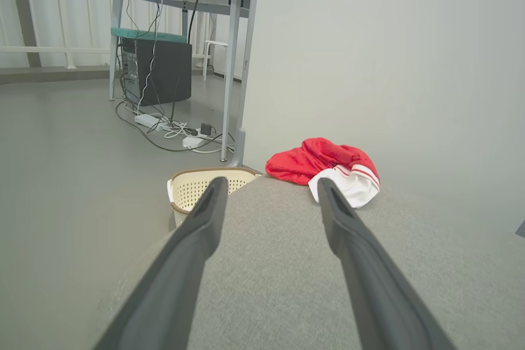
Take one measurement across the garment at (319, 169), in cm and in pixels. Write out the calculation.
Real size ≈ 21.3 cm
Endpoints: (273, 156), (378, 187)
Apparent size = √((378 − 273)² + (187 − 156)²) = 109 px
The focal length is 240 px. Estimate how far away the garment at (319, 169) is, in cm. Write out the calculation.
Distance from the camera = focal length × real size / apparent size = 240 × 21.3 / 109 = 46.9 cm
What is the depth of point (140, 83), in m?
1.622
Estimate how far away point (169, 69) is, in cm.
168.0
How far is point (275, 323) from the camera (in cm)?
21.7
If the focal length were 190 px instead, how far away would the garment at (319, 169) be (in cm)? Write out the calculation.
Distance from the camera = focal length × real size / apparent size = 190 × 21.3 / 109 = 37.1 cm
